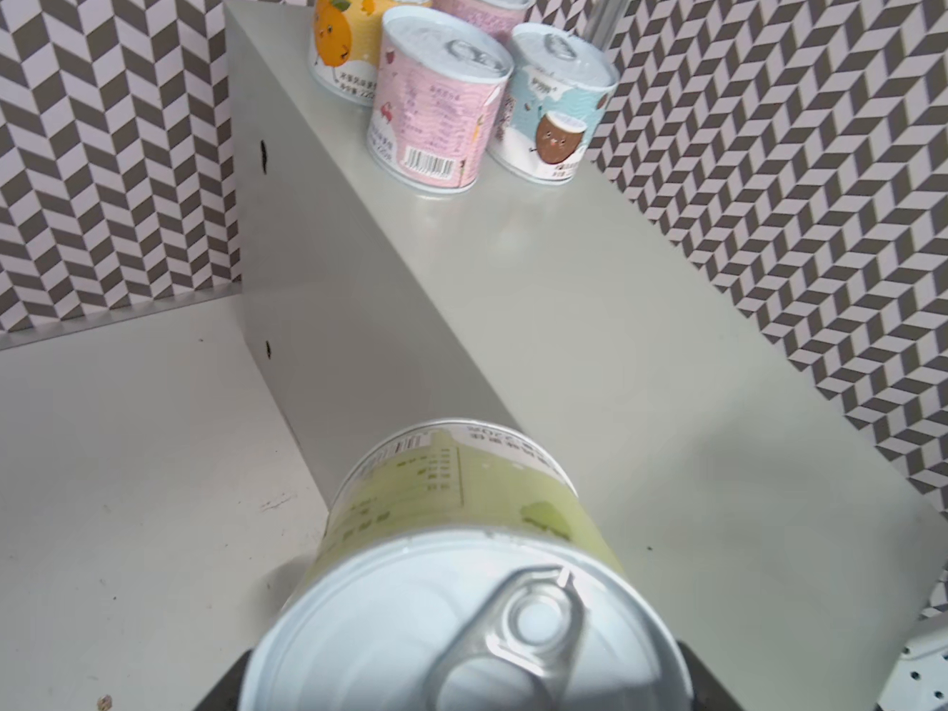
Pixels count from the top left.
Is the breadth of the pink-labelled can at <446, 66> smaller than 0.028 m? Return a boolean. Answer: False
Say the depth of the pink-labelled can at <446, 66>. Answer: Looks like 0.251 m.
